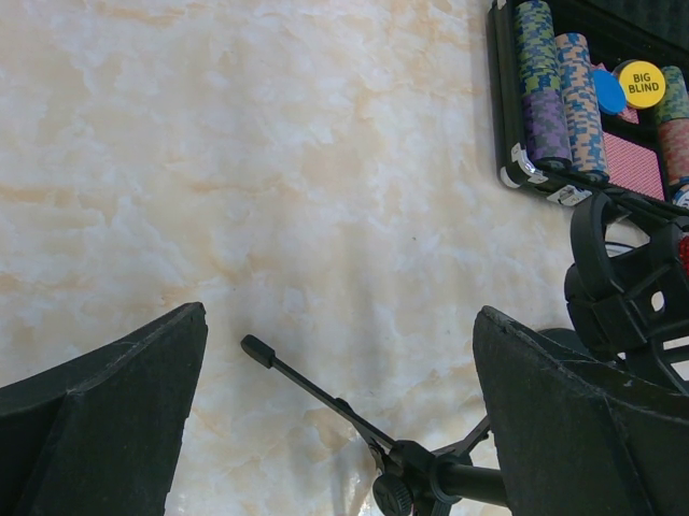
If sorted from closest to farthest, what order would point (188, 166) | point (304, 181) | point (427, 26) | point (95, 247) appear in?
point (95, 247) < point (188, 166) < point (304, 181) < point (427, 26)

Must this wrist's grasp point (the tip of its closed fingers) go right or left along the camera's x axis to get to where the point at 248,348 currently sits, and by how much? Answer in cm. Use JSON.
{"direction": "left", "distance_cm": 5.4}

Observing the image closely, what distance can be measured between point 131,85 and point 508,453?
0.300 m

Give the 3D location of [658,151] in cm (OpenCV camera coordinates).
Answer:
(32.5, -11.1, 48.5)

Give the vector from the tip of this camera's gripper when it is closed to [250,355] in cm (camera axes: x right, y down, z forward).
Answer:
(-5.3, 3.8, 12.6)

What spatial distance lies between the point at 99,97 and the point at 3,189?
0.081 metres

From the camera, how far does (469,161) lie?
0.400 meters

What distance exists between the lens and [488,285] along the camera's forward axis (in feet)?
1.202

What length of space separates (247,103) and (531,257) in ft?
0.854

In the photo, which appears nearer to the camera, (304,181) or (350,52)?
(304,181)

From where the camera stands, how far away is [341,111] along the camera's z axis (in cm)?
36.0

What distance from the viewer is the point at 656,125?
0.493 meters

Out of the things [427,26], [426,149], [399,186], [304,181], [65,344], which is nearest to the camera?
[65,344]

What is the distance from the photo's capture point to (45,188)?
0.842ft

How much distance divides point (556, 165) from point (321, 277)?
224 millimetres

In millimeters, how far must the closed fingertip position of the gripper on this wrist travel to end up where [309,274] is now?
159

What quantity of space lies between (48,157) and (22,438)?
0.820ft

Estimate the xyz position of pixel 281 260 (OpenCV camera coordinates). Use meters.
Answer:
(-0.041, 0.002, 0.302)

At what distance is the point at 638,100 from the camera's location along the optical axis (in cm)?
49.0

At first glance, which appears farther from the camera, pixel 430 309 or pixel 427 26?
pixel 427 26

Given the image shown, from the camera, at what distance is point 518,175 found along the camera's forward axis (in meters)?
0.383

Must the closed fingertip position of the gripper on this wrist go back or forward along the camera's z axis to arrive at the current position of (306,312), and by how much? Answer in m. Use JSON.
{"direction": "forward", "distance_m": 0.149}

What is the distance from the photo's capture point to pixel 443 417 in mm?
315

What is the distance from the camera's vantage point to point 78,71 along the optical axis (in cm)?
28.5

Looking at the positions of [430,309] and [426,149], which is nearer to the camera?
[430,309]

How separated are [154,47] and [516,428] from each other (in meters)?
0.320

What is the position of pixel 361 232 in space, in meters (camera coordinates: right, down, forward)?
(0.012, -0.018, 0.334)
